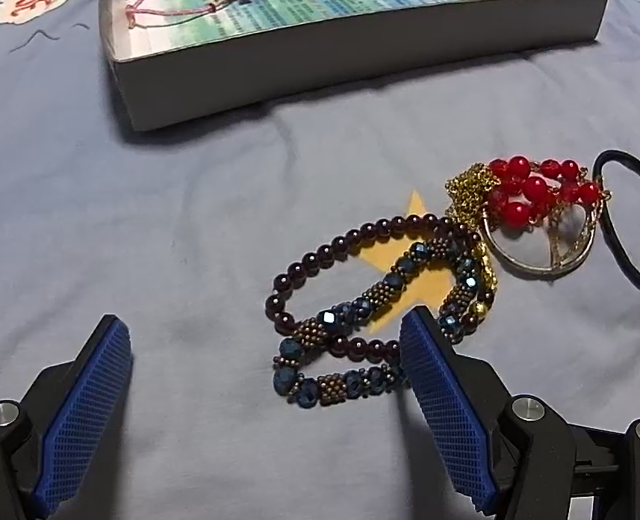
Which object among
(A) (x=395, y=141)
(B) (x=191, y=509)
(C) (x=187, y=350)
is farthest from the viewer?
(A) (x=395, y=141)

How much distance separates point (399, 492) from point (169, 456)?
2.48 inches

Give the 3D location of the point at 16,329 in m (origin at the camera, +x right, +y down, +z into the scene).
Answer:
(-0.094, 0.025, 0.121)

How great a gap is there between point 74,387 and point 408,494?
0.294 feet

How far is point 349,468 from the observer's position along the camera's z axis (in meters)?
0.117

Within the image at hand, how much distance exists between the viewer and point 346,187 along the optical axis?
166mm

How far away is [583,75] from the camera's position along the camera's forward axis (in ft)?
0.699

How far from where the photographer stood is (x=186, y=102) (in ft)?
0.582

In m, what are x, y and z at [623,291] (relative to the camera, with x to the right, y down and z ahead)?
(0.116, 0.015, 0.148)

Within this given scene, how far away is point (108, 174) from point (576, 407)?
19.3cm

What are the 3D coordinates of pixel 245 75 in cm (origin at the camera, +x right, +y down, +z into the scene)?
(-3.0, -7.6, 17.8)

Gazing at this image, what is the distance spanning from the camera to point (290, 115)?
7.41 inches

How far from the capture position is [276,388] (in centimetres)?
12.5

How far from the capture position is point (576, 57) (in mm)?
224

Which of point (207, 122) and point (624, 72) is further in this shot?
point (624, 72)

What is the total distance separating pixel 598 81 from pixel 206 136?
21.2cm

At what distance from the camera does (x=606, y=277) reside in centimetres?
15.1

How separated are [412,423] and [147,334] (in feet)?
0.268

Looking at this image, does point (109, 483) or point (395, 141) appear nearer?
point (109, 483)

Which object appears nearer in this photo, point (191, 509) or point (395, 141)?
point (191, 509)

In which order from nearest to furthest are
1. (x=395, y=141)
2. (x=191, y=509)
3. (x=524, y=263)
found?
(x=191, y=509) → (x=524, y=263) → (x=395, y=141)

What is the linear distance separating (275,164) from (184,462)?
0.365 feet

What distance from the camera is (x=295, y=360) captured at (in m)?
0.129
